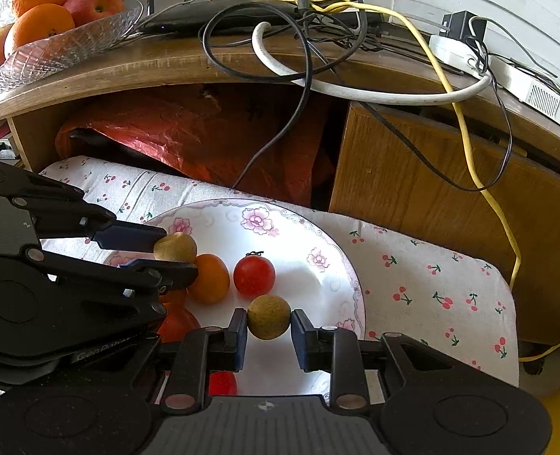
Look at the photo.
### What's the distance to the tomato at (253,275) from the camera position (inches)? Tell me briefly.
Roughly 7.4 in from the viewpoint.

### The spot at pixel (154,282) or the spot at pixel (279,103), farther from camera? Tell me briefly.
I'd go with the spot at pixel (279,103).

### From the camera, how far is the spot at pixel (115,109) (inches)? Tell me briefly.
About 12.3 in.

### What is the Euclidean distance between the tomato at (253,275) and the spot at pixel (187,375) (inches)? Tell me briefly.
approx 4.9 in

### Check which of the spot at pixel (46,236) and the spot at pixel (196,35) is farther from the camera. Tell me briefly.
Looks like the spot at pixel (196,35).

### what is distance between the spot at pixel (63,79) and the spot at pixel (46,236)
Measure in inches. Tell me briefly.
Estimated: 6.6 in.

